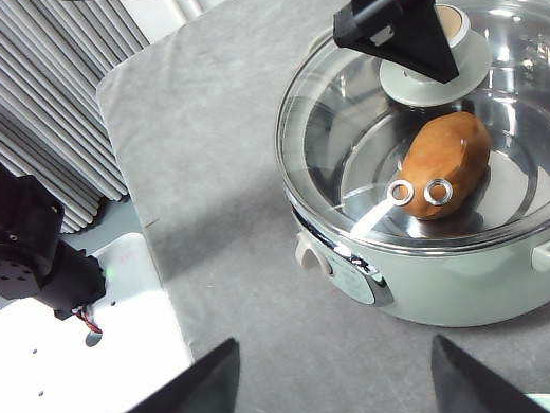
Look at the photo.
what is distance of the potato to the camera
35.1 cm or so.
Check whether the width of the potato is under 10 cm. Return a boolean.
True
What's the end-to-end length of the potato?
I'd put the potato at 8.9 cm.
